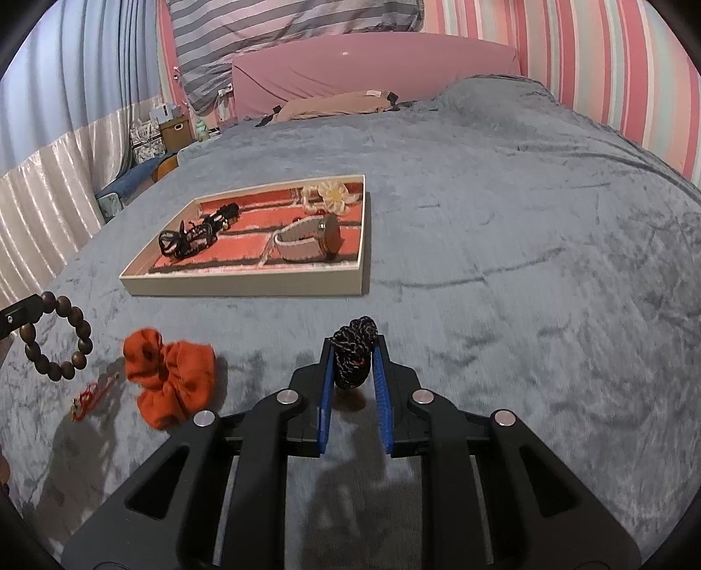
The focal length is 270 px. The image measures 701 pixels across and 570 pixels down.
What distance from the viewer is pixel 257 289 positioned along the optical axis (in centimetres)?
26.0

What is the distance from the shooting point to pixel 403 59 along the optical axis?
4.188 feet

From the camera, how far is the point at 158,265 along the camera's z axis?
34.2 cm

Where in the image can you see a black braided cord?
[352,350]

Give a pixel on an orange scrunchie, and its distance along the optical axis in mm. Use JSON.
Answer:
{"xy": [168, 382], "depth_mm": 156}

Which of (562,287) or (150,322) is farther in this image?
(150,322)

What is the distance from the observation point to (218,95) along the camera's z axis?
1490 millimetres

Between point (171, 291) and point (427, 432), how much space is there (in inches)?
12.47

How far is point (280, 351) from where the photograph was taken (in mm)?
216

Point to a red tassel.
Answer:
(89,394)

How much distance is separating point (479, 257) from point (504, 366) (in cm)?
14.1

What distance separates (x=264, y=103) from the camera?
4.924 feet

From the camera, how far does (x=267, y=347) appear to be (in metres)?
0.219

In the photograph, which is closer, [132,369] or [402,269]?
[132,369]

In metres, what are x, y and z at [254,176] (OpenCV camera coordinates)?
(-0.230, -0.246, 0.586)

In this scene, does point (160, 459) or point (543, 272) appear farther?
point (543, 272)

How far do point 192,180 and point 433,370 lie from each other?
792mm

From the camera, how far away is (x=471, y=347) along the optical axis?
0.655 ft

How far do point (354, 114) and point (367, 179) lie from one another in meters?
1.007

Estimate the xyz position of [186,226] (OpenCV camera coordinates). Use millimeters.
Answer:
(-303, -97, 427)
